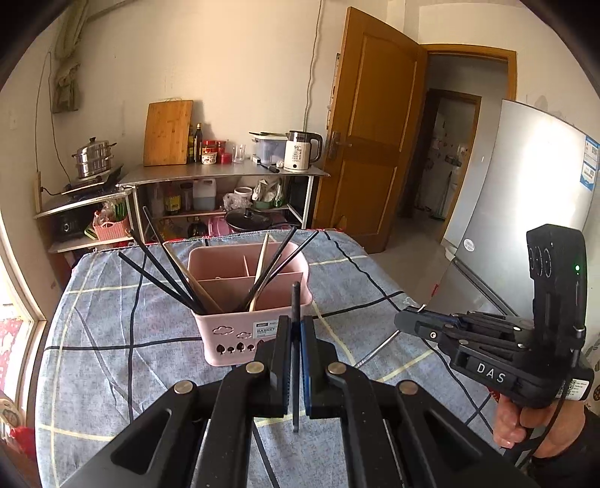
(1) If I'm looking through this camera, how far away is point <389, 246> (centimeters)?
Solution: roughly 224.9 cm
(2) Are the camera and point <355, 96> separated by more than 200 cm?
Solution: nope
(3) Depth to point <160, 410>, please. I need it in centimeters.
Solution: roughly 5.4 cm
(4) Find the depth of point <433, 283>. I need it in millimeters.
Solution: roughly 1819 mm
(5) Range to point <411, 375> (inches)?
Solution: roughly 12.3 in
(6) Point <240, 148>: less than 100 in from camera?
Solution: yep
